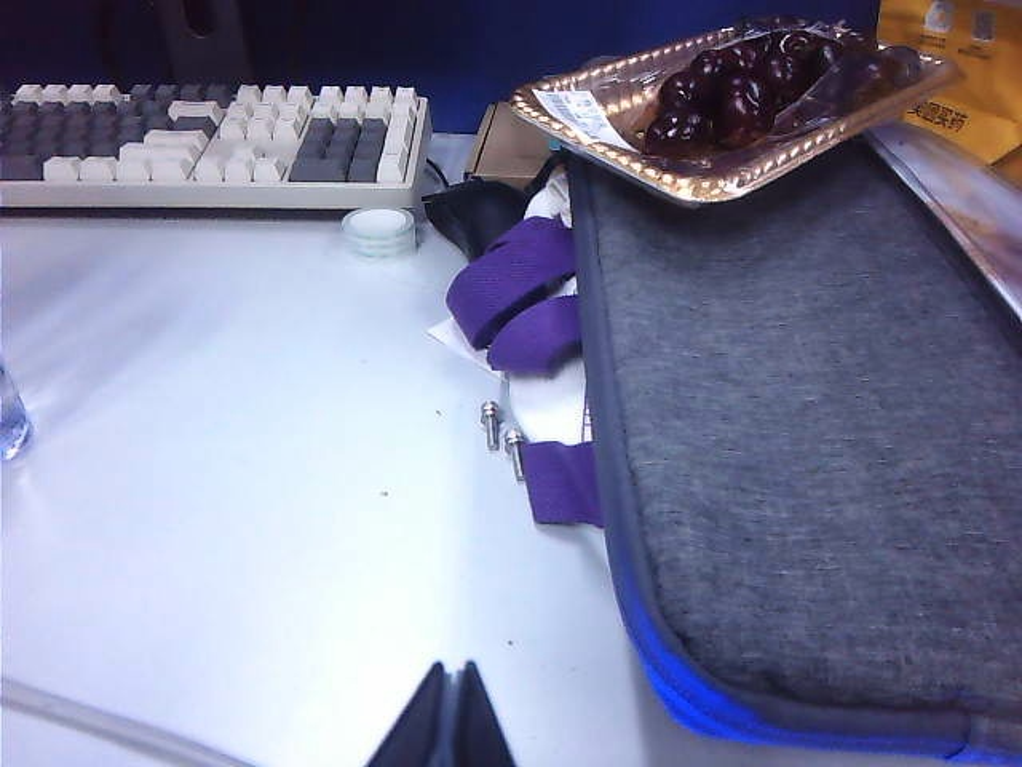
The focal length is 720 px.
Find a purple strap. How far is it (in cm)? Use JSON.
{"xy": [559, 470], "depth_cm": 28.3}
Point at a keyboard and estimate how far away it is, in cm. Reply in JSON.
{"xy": [281, 147], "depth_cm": 51.6}
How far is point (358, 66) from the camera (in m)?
0.644
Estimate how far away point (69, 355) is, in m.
0.376
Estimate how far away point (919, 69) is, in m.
0.391
